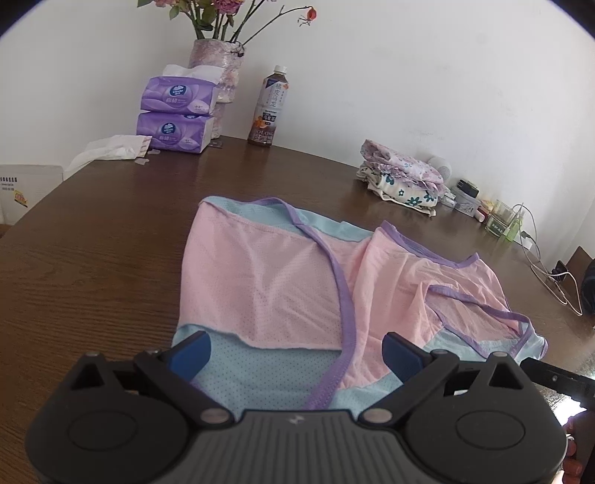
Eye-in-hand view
The real-world distance between point (x=79, y=285) and the flower vase near (x=219, y=71) is approximately 458 millimeters.
The real-world distance between point (x=434, y=239) and the brown wooden table near (x=93, y=261) is approximately 508 millimeters.
The real-world distance between point (x=88, y=346) and the tea bottle near (x=268, y=108) is approximately 603 millimeters.
The real-world distance between point (x=443, y=120) and point (x=421, y=274) is approximately 646 millimeters.
The real-world distance between point (x=358, y=127) and point (x=264, y=188) is approximately 433 millimeters.
The brown wooden table near (x=93, y=261) has a depth from the camera of 190 millimeters.
Seen from the camera, the tea bottle near (x=268, y=108) lies further off than the flower vase near (x=219, y=71) by about 151 millimeters.
Between point (x=443, y=120) and point (x=88, y=346), the nearer to the camera turns out to be point (x=88, y=346).
